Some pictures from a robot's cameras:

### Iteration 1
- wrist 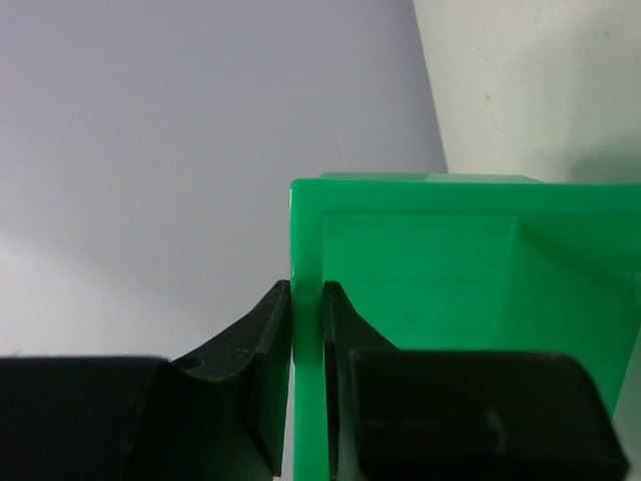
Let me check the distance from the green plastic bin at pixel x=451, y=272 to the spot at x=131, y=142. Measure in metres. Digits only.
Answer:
0.464

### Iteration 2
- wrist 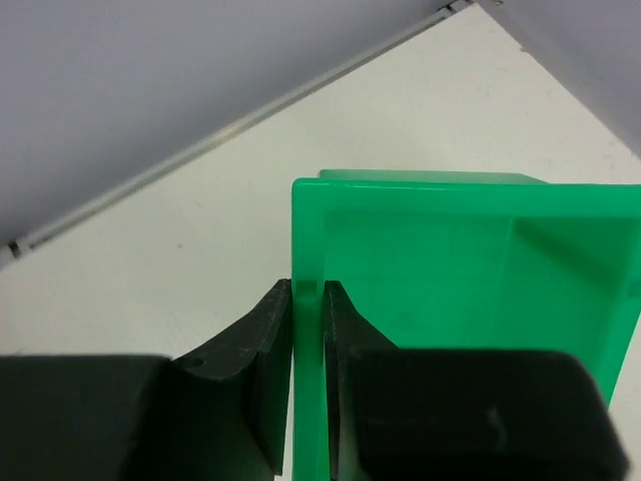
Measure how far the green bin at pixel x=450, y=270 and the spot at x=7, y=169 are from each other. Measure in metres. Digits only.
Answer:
0.441
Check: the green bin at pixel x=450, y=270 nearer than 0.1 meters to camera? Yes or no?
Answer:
no
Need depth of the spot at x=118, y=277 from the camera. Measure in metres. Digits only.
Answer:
0.413
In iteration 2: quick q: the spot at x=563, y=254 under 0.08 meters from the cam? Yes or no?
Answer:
no
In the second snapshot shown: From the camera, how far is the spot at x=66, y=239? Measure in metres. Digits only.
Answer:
0.434
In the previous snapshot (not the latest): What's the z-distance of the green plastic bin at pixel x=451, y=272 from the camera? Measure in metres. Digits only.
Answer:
0.207
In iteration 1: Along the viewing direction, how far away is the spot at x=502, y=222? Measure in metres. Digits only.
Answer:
0.195
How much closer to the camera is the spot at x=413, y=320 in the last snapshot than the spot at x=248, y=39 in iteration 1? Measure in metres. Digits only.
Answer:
0.270
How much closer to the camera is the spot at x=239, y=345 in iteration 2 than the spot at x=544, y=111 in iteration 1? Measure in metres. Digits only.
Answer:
0.114
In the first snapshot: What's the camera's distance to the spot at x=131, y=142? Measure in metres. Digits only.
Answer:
0.507
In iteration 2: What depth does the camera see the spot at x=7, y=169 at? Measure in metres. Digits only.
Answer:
0.393
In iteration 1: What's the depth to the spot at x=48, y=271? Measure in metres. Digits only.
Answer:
0.543
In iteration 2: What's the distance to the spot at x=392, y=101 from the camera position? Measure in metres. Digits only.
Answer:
0.472
